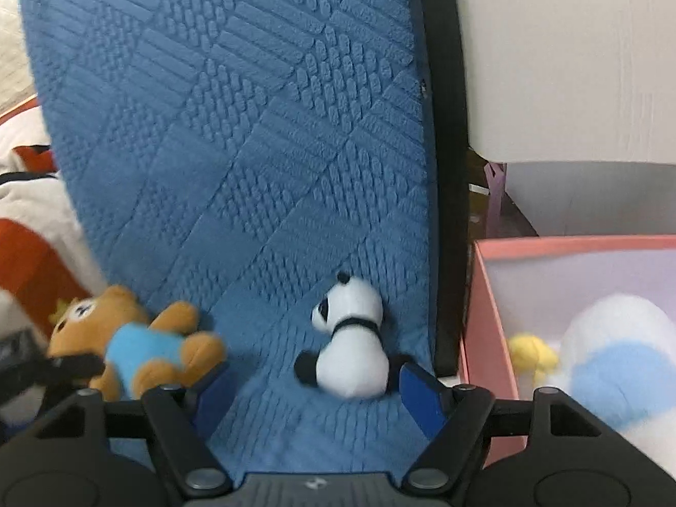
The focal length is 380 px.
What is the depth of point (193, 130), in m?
0.24
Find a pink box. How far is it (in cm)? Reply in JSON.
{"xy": [531, 284], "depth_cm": 24.6}
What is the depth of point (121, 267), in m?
0.35
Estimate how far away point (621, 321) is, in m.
0.17
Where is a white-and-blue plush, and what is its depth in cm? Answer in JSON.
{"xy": [622, 367], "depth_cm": 15.3}
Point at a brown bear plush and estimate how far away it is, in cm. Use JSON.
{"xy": [145, 355], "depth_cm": 27.4}
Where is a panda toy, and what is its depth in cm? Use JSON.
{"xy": [352, 367], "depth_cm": 27.0}
